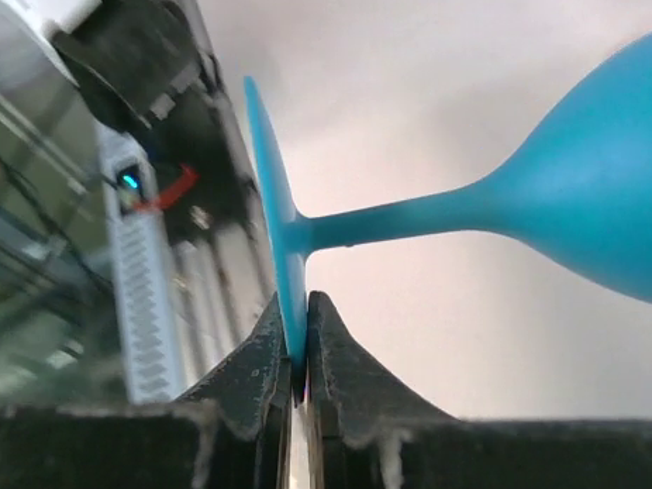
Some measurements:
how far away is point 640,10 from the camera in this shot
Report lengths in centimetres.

43.7 cm

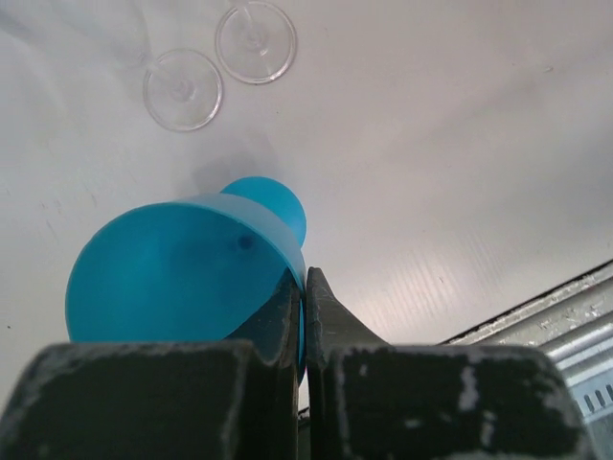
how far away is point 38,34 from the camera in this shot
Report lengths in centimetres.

32.0 cm

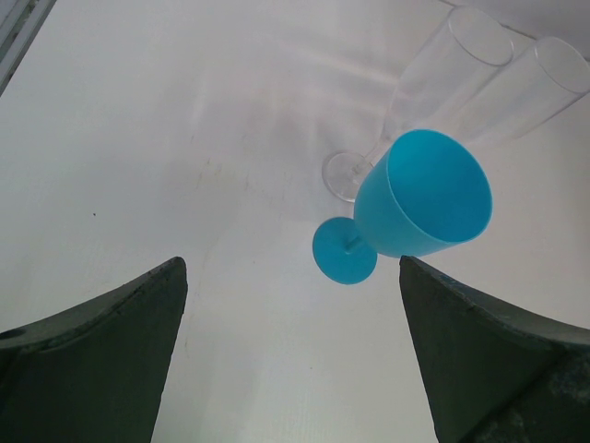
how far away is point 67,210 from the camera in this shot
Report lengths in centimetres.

32.3 cm

